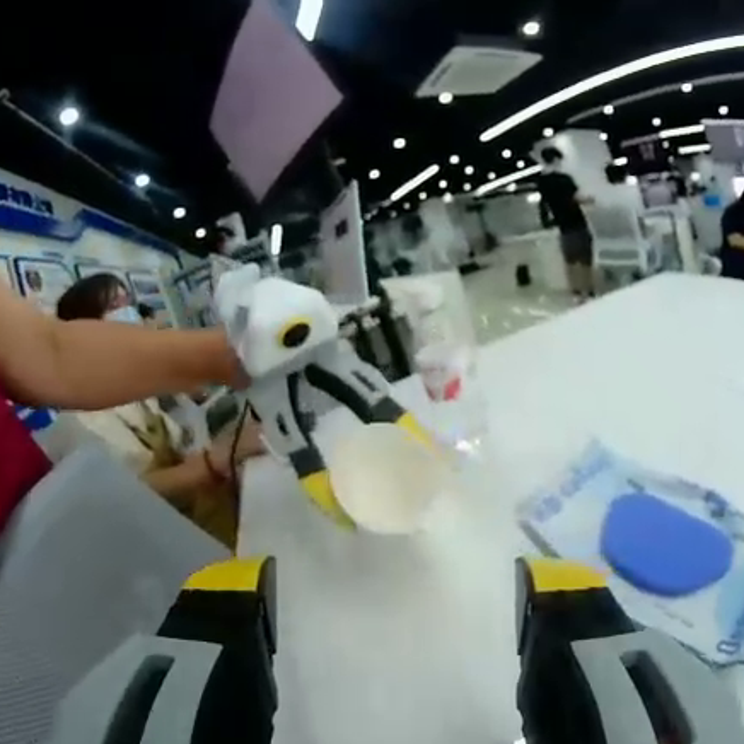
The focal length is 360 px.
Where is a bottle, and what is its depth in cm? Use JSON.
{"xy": [442, 345], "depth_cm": 35.2}
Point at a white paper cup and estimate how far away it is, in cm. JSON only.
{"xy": [389, 476], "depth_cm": 22.9}
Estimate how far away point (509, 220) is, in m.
4.425
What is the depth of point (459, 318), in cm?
205.2
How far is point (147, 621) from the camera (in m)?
0.192
